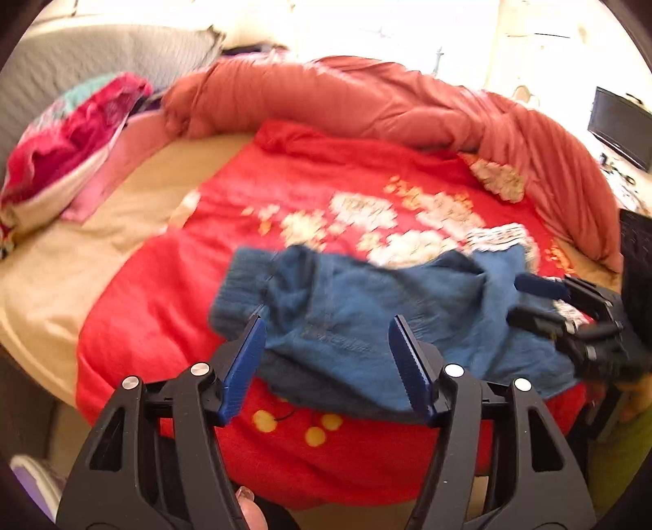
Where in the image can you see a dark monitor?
(619, 126)

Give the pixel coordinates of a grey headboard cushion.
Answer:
(102,53)

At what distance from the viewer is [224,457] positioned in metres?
0.132

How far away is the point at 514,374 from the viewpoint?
0.185 metres

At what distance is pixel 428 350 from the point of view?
88 mm

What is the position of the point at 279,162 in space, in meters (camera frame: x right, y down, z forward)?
(-0.099, -0.211, 0.506)

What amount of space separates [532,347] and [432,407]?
26.3 centimetres

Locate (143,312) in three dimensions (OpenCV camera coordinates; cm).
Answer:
(-17.7, 5.0, 19.4)

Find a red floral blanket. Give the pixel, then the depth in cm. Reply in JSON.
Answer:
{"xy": [326, 191], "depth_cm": 43.2}

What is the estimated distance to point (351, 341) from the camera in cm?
18.2

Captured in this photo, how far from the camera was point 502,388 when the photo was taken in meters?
0.067

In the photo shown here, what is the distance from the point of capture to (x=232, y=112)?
0.594 meters

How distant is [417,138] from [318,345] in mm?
610

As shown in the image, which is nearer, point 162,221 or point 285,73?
point 162,221

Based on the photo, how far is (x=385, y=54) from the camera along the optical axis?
2.383m

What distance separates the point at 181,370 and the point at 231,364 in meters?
0.128

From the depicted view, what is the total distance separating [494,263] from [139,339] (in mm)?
433

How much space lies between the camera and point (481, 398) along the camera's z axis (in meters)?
0.057

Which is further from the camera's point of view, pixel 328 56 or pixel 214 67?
pixel 328 56

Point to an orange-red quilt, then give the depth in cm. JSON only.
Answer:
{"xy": [366, 97], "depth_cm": 55.3}
